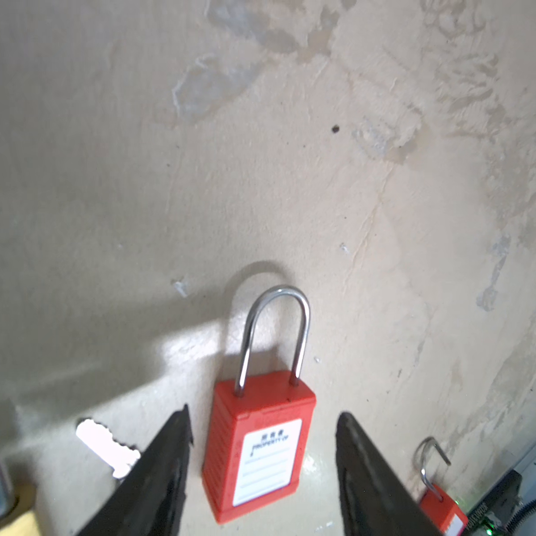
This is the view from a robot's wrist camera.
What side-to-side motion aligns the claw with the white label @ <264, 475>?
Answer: 0.1 centimetres right
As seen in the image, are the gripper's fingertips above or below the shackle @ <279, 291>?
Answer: below
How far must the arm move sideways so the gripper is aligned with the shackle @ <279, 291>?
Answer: 0.7 centimetres right
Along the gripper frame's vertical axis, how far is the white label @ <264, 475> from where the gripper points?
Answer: 3.9 centimetres down
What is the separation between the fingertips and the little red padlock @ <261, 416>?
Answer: approximately 1.9 centimetres
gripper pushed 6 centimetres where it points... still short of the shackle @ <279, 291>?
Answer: no
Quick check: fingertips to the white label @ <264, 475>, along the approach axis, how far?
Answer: approximately 1.0 centimetres
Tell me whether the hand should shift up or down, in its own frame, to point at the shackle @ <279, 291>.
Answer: up
